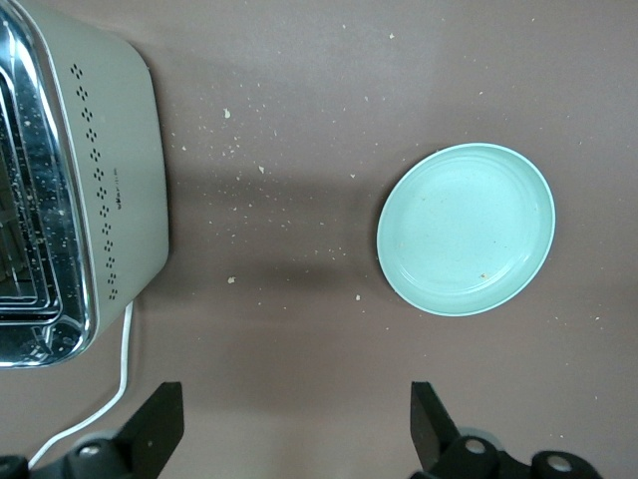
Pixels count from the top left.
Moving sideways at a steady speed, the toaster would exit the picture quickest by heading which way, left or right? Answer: left
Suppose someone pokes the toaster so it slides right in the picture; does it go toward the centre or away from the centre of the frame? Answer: toward the centre
